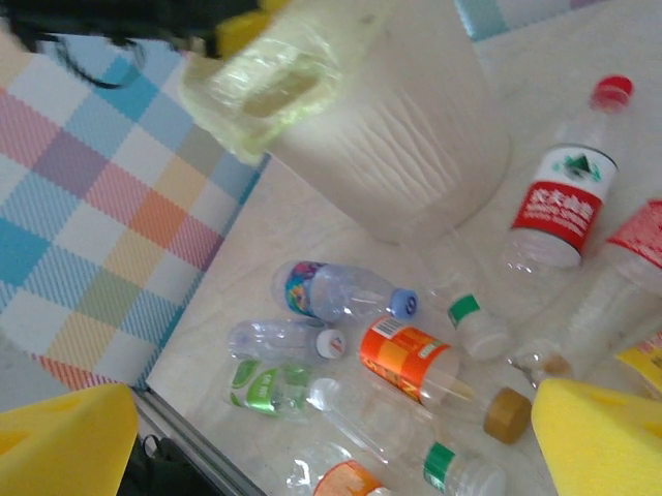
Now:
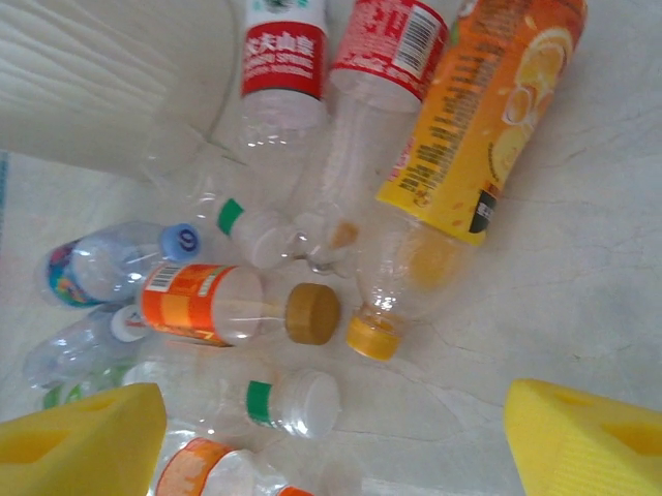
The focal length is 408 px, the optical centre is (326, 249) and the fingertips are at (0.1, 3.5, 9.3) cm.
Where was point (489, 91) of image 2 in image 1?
out of view
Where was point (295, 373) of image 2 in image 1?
[477, 457]
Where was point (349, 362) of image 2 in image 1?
[520, 469]
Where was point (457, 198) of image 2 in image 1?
out of view
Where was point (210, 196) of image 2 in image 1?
[451, 285]
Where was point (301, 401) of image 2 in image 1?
[478, 484]
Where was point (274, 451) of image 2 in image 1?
out of view
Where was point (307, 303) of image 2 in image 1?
[512, 407]
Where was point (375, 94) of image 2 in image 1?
[646, 279]
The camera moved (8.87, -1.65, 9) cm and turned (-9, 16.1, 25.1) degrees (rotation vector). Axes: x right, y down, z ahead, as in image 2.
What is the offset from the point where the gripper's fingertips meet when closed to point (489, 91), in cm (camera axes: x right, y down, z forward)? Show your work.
Match in image 1: out of view, so can't triangulate
Depth ≈ 18.9 cm
Right of the camera ≈ 7.7 cm
Down from the camera ≈ -7.4 cm
From the fingertips = (right, down, depth) - fingertips = (7.7, -7.4, 18.9) - (0.1, 3.5, 9.3) = (7.6, -10.9, 9.6) cm
If I closed now, would that point be between the fingertips? no
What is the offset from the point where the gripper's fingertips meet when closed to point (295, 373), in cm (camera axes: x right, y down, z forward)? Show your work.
Match in image 1: (477, 457)
Lens distortion: small
Corrected for the turn = (477, 457) rotated by (9, -16.1, -25.1) degrees = (405, 322)
Shift in x = 405 - 295 = 110 px
Pixels from centre = 405 - 326 = 79 px
Depth = (focal length × move right - pixels from centre × move ahead) / shift = (408 × 8.87 - 79 × 9) / 110 = (3618.96 - 711) / 110 = 2907.96 / 110 = 26.4 cm
Right of the camera = (x - centre x) × depth / focal length = (295 - 326) × 26.4 / 408 = -2.0 cm
Down from the camera = (y - centre y) × depth / focal length = (373 - 249) × 26.4 / 408 = 8.0 cm
From the fingertips = (right, down, depth) - fingertips = (-2.0, 8.0, 26.4) - (0.1, 3.5, 9.3) = (-2.1, 4.5, 17.1) cm
If I closed now, would that point be between the fingertips? no
